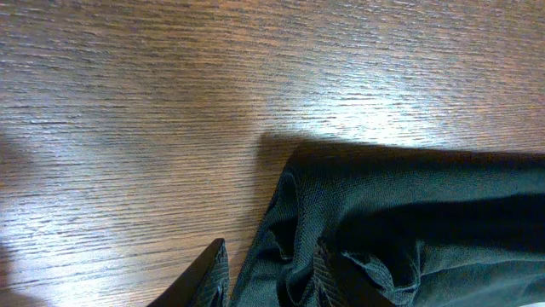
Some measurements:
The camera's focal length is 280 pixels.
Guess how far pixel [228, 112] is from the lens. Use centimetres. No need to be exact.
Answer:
Somewhere near 9cm.
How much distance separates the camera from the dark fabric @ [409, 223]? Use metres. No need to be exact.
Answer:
I'd estimate 0.14m.
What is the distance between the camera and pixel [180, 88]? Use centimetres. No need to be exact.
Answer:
Close to 9cm.
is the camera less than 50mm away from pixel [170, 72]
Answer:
no
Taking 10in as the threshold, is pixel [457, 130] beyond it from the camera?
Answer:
no
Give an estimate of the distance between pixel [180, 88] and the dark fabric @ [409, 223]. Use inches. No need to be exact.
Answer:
That's roughly 5in.
